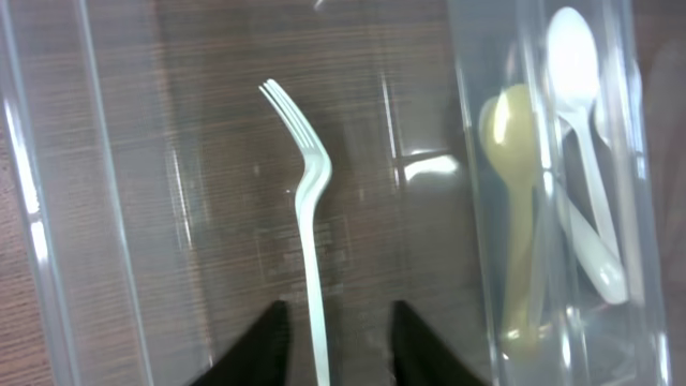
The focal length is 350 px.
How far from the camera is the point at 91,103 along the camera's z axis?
16.4 cm

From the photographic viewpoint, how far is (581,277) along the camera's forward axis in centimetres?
22.4

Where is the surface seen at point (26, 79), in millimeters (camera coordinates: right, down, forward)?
(-145, -52, 158)

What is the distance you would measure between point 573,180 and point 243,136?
199mm

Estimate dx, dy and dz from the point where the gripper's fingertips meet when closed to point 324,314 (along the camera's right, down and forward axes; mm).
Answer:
(-10, 32, 93)

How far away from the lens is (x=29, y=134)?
0.158 m

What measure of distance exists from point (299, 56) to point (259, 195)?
0.250ft

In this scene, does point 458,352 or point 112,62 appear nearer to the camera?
point 112,62

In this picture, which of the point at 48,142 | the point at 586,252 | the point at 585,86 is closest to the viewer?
the point at 48,142

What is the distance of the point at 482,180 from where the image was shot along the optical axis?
20.8cm

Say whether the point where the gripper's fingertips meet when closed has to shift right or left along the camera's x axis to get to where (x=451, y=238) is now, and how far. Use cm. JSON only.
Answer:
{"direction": "right", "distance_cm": 6.4}

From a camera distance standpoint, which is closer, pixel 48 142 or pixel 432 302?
pixel 48 142

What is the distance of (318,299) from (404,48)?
0.147 m

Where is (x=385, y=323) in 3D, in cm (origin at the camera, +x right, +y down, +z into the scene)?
(2.4, 7.3, 19.6)

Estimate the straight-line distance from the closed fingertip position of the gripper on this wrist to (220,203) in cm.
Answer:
10.6

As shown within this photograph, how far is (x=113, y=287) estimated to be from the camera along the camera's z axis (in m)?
0.167

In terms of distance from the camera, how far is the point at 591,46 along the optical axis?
0.194 metres

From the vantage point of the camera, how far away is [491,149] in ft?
0.645

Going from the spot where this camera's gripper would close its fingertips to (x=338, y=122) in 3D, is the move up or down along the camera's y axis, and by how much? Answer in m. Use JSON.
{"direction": "up", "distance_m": 0.072}

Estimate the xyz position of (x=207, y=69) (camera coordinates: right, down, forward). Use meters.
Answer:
(-0.068, -0.063, 0.174)

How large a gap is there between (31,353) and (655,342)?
370mm

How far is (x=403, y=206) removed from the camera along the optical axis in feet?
0.647

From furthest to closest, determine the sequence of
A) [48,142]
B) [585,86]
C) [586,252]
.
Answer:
[586,252], [585,86], [48,142]

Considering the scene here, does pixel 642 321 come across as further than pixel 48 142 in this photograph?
Yes

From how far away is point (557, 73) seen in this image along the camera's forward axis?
0.632 ft

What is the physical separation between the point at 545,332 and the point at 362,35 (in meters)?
0.213

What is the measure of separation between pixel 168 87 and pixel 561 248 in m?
0.245
